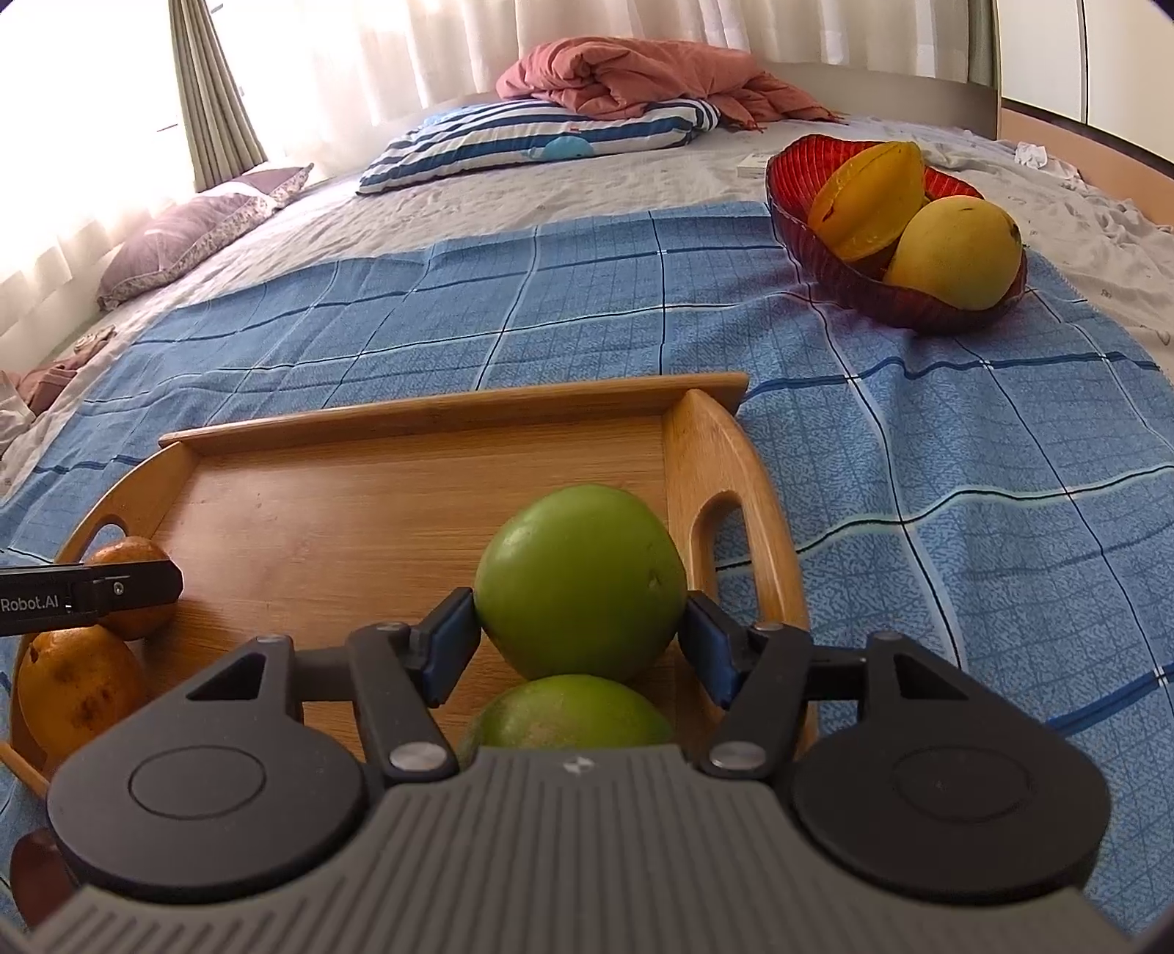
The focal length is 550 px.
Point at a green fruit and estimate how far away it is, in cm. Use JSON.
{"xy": [580, 584], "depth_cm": 11.7}
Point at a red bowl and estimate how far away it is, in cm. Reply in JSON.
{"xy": [797, 173], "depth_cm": 36.3}
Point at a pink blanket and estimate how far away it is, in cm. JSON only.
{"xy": [609, 78], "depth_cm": 79.7}
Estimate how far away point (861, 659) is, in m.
0.081
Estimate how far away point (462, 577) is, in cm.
20.6
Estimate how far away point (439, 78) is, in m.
1.206
